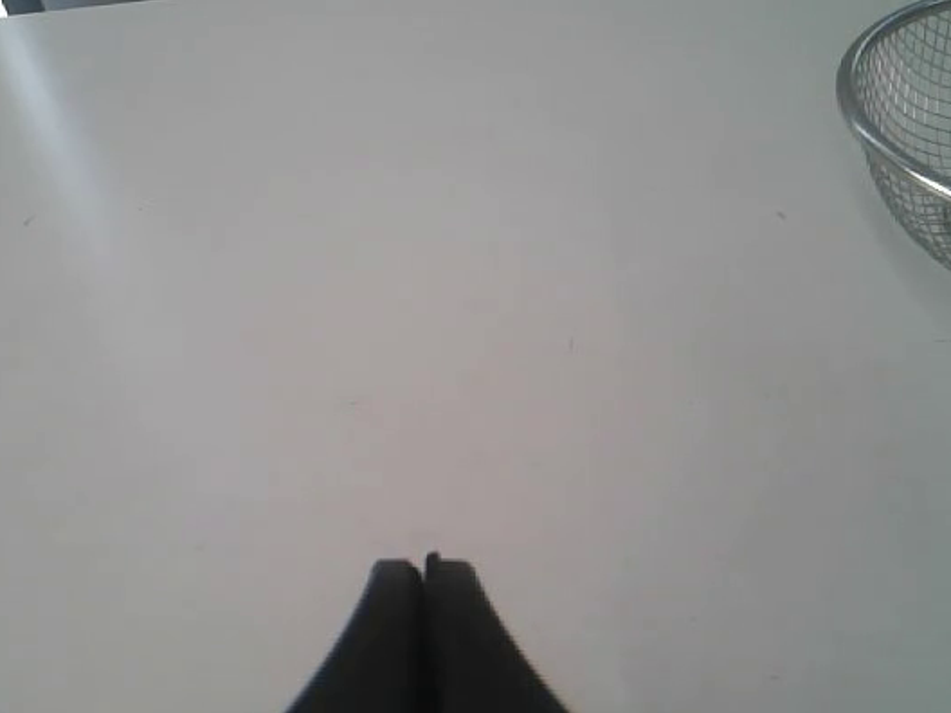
the basket at column 914, row 76 left/right of gripper:
right
the basket at column 914, row 76 offset above or below gripper aim (wrist camera):
6.2 centimetres up
the basket at column 914, row 76 depth estimate:
38.3 centimetres
